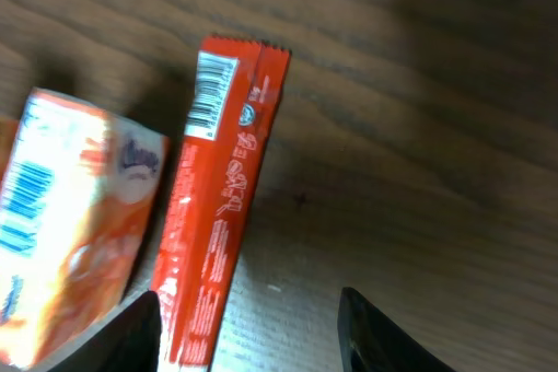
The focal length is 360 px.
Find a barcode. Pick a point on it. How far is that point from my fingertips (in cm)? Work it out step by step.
Where the fingertips would meet: at (243, 322), depth ≈ 9.5 cm
Barcode: at (217, 67), depth ≈ 13.1 cm
Ahead = object depth − fingertip depth = 13.1 − 9.5 = 3.6 cm
Right of the fingertips ≈ -1.0 cm
Down from the fingertips ≈ -8.1 cm
Distance = √(ahead² + right² + down²) = √(3.6² + (-1.0)² + (-8.1)²) = 8.9 cm
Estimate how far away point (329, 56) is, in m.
0.133
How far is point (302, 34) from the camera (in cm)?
13.5
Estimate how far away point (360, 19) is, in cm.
13.1
